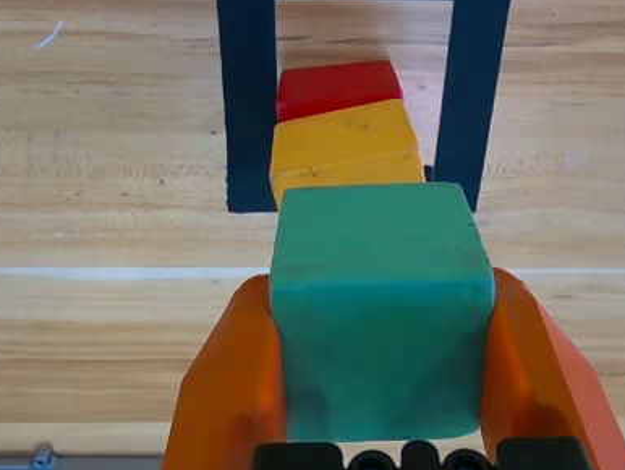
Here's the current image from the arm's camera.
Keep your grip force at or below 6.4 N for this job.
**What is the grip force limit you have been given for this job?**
6.4 N

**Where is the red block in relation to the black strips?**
The red block is between the two black strips.

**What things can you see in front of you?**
Coloured blocks, black strips, a wooden surface and orange gripper fingers

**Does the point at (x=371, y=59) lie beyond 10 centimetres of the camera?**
yes

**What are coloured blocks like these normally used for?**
They are normally used for stacking, building or sorting.

